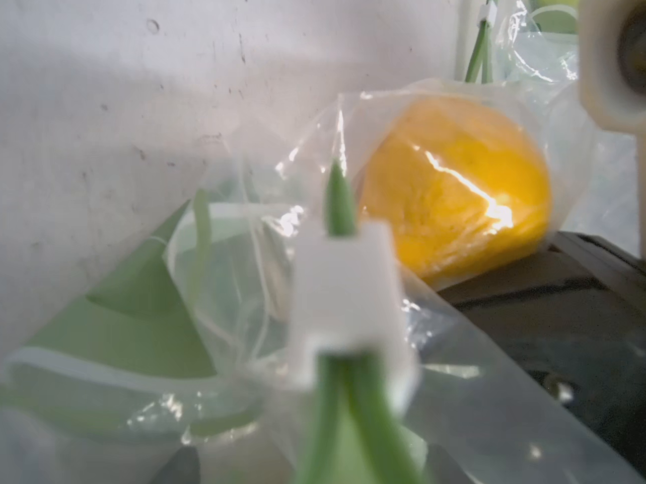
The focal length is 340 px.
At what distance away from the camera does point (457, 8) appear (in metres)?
0.256

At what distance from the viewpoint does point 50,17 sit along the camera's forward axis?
73mm

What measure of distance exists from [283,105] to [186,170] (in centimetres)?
4.8

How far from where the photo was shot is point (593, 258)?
0.114m

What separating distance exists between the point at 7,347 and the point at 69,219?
0.029 m

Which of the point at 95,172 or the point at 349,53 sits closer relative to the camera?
the point at 95,172

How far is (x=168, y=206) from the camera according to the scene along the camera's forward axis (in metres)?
0.091

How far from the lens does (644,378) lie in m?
0.088

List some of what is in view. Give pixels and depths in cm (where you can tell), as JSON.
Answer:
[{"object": "green zip track", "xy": [340, 201]}, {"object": "yellow fruit", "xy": [456, 184], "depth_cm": 11.0}]

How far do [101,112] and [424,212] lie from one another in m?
0.094

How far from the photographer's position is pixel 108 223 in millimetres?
80

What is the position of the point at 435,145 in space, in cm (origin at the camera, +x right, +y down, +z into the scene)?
(3.4, -2.8, 11.3)

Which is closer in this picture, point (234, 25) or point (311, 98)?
point (234, 25)

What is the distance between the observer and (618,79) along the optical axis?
94mm

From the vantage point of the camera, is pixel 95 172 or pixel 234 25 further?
pixel 234 25

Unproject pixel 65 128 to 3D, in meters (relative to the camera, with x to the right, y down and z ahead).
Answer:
(-0.061, -0.025, 0.074)

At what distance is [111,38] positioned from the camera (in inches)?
3.26

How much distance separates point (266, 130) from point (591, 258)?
0.358 feet
